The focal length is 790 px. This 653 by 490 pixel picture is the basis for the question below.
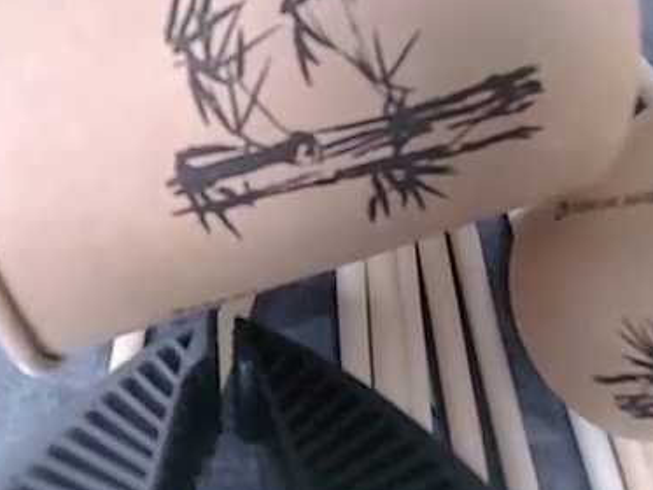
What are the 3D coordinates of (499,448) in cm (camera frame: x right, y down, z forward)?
(3.2, 3.8, 15.3)

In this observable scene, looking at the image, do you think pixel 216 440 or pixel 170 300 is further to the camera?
pixel 216 440

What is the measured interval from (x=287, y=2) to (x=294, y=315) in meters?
0.085

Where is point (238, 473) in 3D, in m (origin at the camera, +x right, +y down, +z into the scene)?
(-0.016, 0.042, 0.146)

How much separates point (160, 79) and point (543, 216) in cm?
8.3

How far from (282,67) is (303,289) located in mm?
81

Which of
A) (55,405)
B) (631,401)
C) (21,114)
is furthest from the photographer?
(55,405)

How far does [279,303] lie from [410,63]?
8.0cm

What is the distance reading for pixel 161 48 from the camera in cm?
7.5

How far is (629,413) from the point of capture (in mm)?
124

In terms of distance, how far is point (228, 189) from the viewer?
0.080 meters

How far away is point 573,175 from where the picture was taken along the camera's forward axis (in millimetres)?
99

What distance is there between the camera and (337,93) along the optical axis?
0.081 meters

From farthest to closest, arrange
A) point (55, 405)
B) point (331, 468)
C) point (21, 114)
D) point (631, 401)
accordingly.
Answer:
point (55, 405) → point (631, 401) → point (331, 468) → point (21, 114)

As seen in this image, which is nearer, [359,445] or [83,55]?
[83,55]

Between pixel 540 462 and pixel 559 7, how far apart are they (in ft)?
0.316

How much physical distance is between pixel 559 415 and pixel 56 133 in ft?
0.381

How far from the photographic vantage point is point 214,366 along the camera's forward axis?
12.7cm

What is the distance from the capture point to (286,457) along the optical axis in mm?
99

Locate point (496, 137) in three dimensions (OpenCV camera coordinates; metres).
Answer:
(0.019, -0.012, 0.089)

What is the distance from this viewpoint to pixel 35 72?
7.2cm

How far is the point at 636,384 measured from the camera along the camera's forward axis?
0.118 m

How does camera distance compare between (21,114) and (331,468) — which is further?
(331,468)
